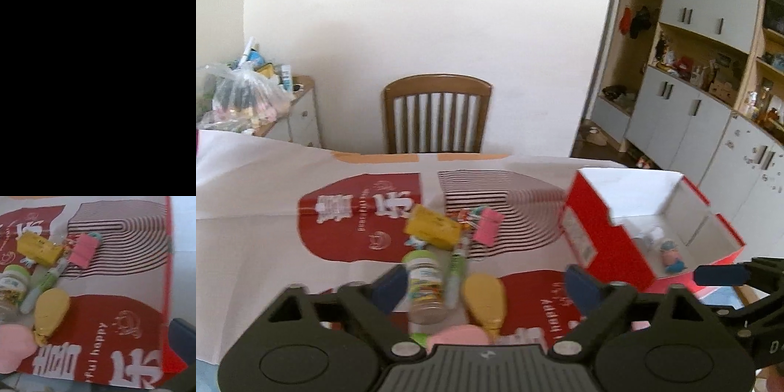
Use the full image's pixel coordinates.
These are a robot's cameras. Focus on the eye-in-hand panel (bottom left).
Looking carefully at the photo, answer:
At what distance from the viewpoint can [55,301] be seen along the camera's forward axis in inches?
14.58

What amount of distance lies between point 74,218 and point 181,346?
0.426 m

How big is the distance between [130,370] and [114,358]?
0.026 meters

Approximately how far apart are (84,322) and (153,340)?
0.095 metres

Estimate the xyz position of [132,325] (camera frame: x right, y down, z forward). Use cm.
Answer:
(4.4, 4.1, 33.8)

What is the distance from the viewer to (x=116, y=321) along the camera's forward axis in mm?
346

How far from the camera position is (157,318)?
1.115 feet

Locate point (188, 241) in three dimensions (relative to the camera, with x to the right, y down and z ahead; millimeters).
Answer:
(140, -78, 384)

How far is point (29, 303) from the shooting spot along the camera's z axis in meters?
0.381

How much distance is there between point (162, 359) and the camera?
0.273 meters

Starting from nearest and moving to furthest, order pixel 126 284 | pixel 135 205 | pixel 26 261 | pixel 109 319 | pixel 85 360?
pixel 85 360
pixel 109 319
pixel 126 284
pixel 26 261
pixel 135 205

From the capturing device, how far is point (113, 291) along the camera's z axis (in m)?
0.379

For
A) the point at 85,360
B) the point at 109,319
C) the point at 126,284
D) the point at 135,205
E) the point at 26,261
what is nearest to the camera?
the point at 85,360

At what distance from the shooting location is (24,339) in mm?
330

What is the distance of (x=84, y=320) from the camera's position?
35.5 cm

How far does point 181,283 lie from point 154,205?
0.669 feet

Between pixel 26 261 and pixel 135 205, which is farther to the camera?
pixel 135 205

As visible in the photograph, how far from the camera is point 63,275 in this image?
0.422 metres

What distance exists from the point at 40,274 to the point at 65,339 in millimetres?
138

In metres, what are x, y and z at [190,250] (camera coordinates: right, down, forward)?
(0.147, -0.066, 0.397)

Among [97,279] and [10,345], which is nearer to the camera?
[10,345]

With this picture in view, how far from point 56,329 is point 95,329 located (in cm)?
5.5
